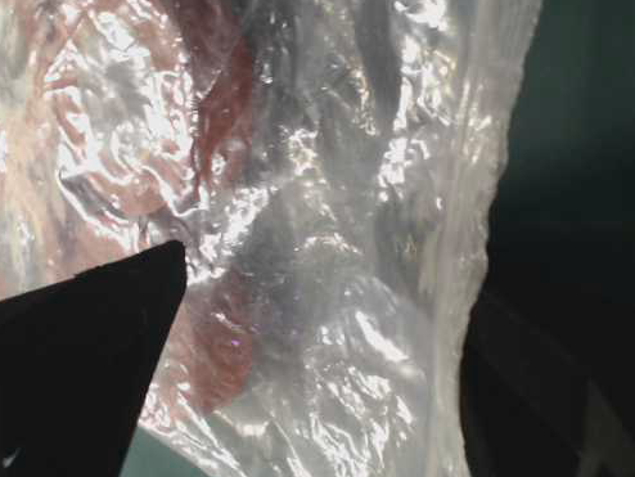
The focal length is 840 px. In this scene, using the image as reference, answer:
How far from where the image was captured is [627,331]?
0.10m

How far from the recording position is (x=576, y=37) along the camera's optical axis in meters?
0.13

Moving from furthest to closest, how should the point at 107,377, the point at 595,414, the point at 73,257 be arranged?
the point at 73,257
the point at 107,377
the point at 595,414

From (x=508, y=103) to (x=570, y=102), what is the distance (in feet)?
0.03

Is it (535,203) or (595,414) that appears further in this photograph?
(535,203)

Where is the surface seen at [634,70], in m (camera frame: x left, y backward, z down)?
(-0.047, -0.124, -0.025)

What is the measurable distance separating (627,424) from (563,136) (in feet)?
0.20

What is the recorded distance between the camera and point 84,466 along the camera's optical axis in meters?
0.12

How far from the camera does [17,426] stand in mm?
111

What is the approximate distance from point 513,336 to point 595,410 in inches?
1.16

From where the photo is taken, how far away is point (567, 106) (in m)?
0.13

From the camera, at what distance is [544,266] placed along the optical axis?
5.56 inches

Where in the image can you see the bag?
[289,170]

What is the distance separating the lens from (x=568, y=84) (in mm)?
132

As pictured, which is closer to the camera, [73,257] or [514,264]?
[514,264]

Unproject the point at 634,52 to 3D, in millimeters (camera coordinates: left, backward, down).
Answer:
(-47, -124, -27)

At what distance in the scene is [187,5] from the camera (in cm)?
17.6

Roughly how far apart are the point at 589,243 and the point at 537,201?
1.1 centimetres
